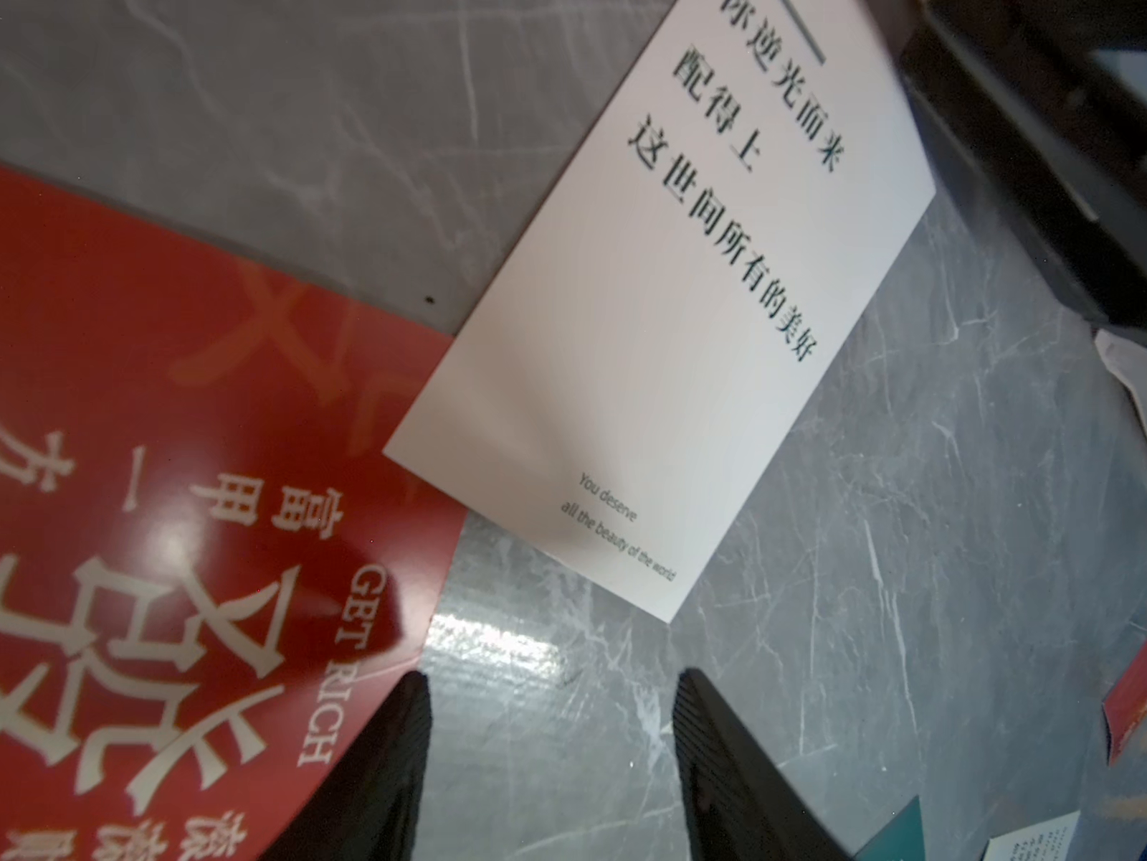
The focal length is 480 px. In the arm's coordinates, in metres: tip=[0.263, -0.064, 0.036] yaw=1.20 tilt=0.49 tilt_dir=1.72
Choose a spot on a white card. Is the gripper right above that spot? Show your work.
White card: at (606, 407)
Spot straight below the gripper: (516, 625)
Offset right in the image ~ 0.022 m
Offset up in the image ~ 0.049 m
Image right, in the arm's axes = (cos(yaw), sin(yaw)) = (cos(1.20), sin(1.20)) = (0.362, 0.932)
Image up, in the arm's axes = (-sin(yaw), cos(yaw)) = (-0.932, 0.362)
Move = offset right * image right + offset up * image up = 0.022 * (0.362, 0.932) + 0.049 * (-0.932, 0.362) = (-0.038, 0.038) m
New position = tip + move = (0.263, -0.064) + (-0.038, 0.038) = (0.225, -0.026) m
Length of the move = sqrt((-0.038)**2 + 0.038**2) = 0.054 m
Lined up (within 0.02 m)? 0.054 >= 0.02, so no
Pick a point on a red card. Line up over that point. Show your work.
Red card: at (167, 554)
Spot straight below the gripper: (516, 625)
Offset right in the image ~ -0.063 m
Offset up in the image ~ 0.032 m
Image right, in the arm's axes = (cos(yaw), sin(yaw)) = (cos(1.20), sin(1.20)) = (0.362, 0.932)
Image up, in the arm's axes = (-sin(yaw), cos(yaw)) = (-0.932, 0.362)
Move = offset right * image right + offset up * image up = -0.063 * (0.362, 0.932) + 0.032 * (-0.932, 0.362) = (-0.053, -0.047) m
New position = tip + move = (0.263, -0.064) + (-0.053, -0.047) = (0.210, -0.111) m
Length of the move = sqrt((-0.053)**2 + (-0.047)**2) = 0.071 m
Already lined up (within 0.02 m)? 0.071 >= 0.02, so no
